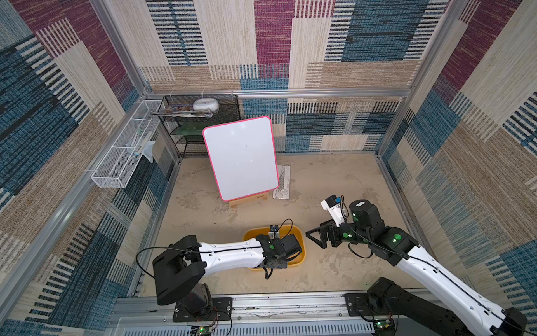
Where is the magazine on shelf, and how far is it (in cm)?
(174, 111), 92.5 cm
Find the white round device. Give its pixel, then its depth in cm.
(209, 104), 90.1 cm
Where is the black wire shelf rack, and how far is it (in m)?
(185, 117), 0.815 m
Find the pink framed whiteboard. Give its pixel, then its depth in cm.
(245, 149), 89.4 cm
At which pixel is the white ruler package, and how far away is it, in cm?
(282, 191), 105.6 cm
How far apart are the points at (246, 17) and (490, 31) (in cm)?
75.5
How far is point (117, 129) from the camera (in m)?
0.778
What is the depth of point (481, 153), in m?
0.666
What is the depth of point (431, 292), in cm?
47.2
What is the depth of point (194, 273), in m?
0.423
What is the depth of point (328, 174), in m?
1.140
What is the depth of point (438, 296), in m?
0.461
